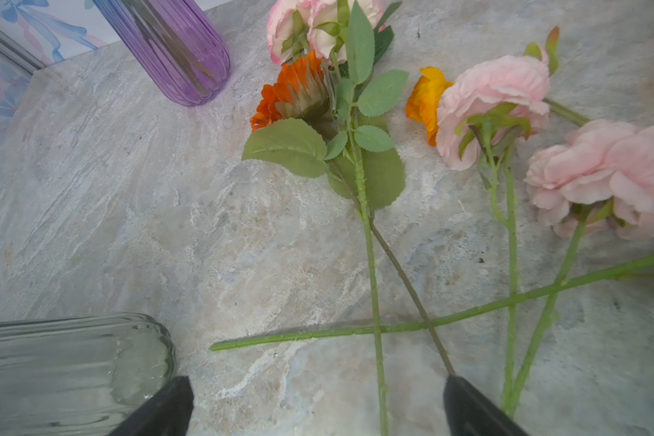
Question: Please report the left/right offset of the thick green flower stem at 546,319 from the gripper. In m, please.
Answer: right 0.152

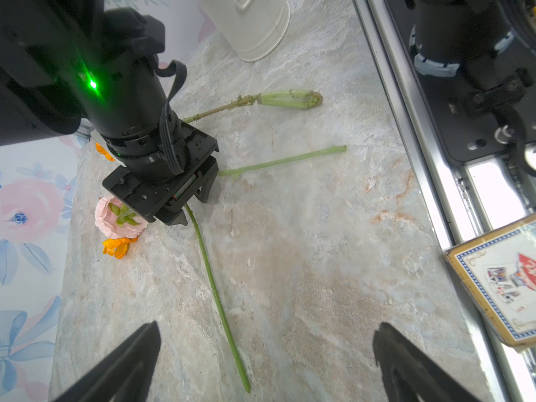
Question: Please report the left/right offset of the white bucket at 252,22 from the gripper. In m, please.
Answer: left 0.013

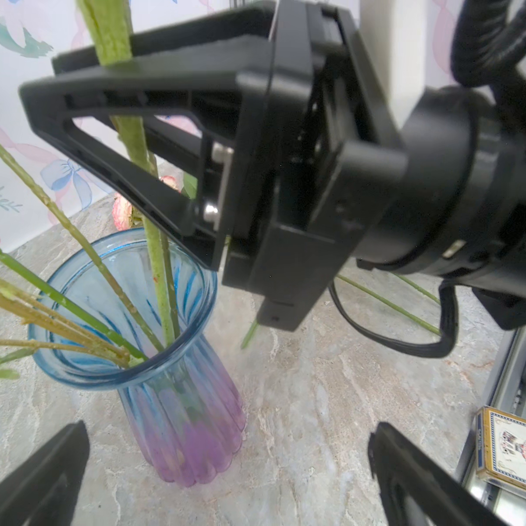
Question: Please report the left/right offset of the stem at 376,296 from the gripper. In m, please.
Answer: right 0.202

